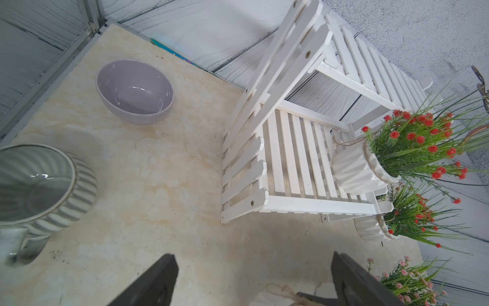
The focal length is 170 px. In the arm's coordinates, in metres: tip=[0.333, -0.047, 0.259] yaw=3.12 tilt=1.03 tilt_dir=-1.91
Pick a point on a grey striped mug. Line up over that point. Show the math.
Grey striped mug: pixel (48, 182)
Spot straight below the gripper: (182, 258)
Error right in the image ≈ -0.194 m
Error up in the image ≈ 0.087 m
Image right, in the arm's axes = (cos(yaw), sin(yaw)) = (cos(3.12), sin(3.12)) = (-1.000, 0.022)
Image up, in the arm's axes = (-sin(yaw), cos(yaw)) = (-0.022, -1.000)
Move = error right * image right + error up * image up = -0.194 * (-1.000, 0.022) + 0.087 * (-0.022, -1.000) = (0.192, -0.091) m
Target = tip + move = (0.333, -0.047) + (0.192, -0.091) = (0.525, -0.138) m
Distance to move = sqrt(0.192^2 + (-0.091)^2) = 0.212 m
Lined up before the move (within 0.02 m)? 0.212 >= 0.02, so no
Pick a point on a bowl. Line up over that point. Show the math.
Bowl: pixel (135, 88)
Spot straight below the gripper: (182, 258)
Error right in the image ≈ -0.141 m
Error up in the image ≈ 0.274 m
Image right, in the arm's axes = (cos(yaw), sin(yaw)) = (cos(3.12), sin(3.12)) = (-1.000, 0.022)
Image up, in the arm's axes = (-sin(yaw), cos(yaw)) = (-0.022, -1.000)
Move = error right * image right + error up * image up = -0.141 * (-1.000, 0.022) + 0.274 * (-0.022, -1.000) = (0.135, -0.277) m
Target = tip + move = (0.333, -0.047) + (0.135, -0.277) = (0.468, -0.324) m
Distance to move = sqrt(0.135^2 + (-0.277)^2) = 0.308 m
Lined up before the move (within 0.02 m)? 0.308 >= 0.02, so no
